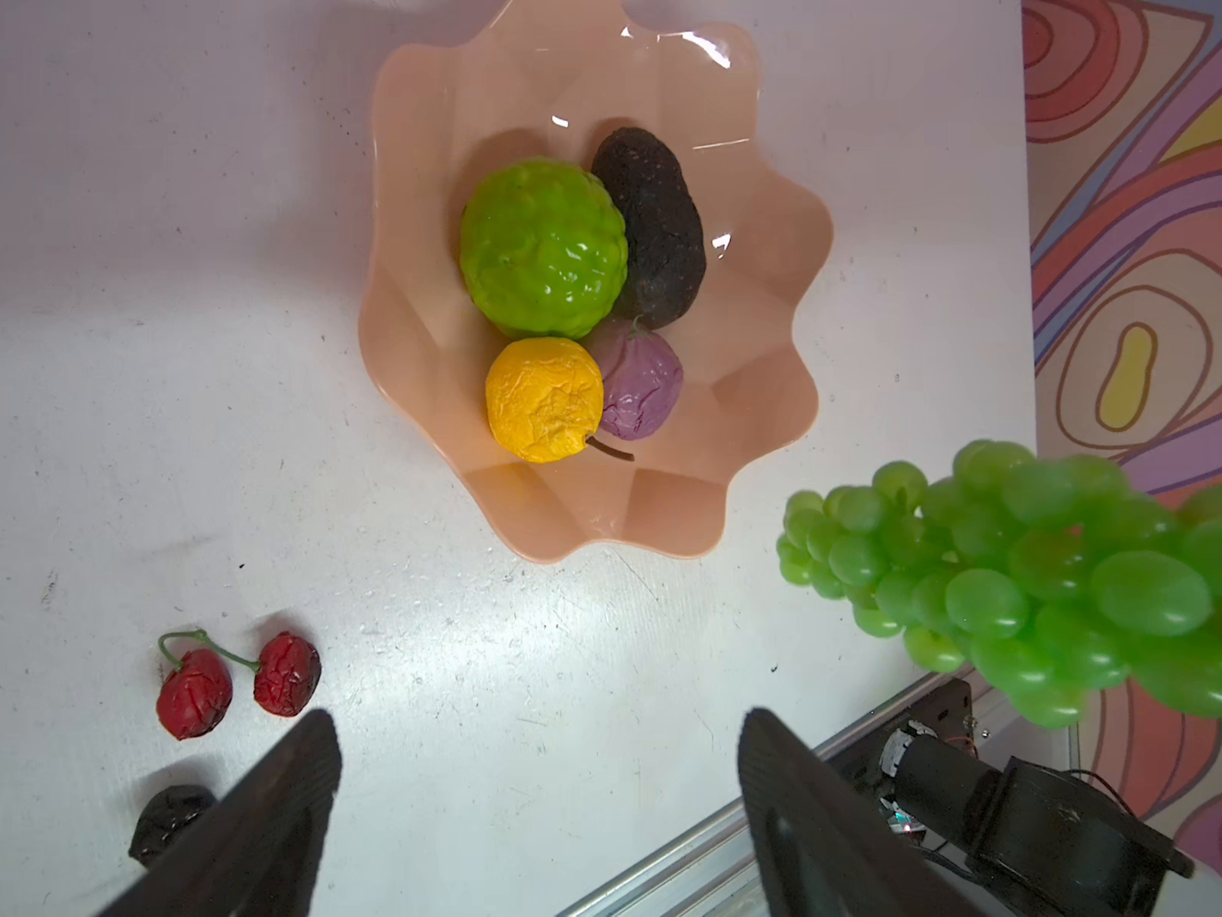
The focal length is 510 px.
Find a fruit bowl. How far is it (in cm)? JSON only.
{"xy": [560, 74], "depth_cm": 24.1}
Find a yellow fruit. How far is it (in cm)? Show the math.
Position in the image: (545, 387)
Endpoints: (487, 406), (603, 393)
Size in pixels = √((603 − 487)² + (406 − 393)²) = 117 px
Physical size ≈ 5.0 cm
Distance = focal length × physical size / size in pixels = 510 × 5.0 / 117 = 21.8 cm
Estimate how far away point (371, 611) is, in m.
0.260
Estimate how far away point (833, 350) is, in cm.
38.4
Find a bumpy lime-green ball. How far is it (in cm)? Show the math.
Position in the image: (541, 218)
Endpoints: (461, 246), (626, 250)
Size in pixels = √((626 − 461)² + (250 − 246)²) = 165 px
Physical size ≈ 7.1 cm
Distance = focal length × physical size / size in pixels = 510 × 7.1 / 165 = 21.9 cm
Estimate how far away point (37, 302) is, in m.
0.201
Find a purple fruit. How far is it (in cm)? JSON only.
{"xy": [637, 361], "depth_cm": 24.3}
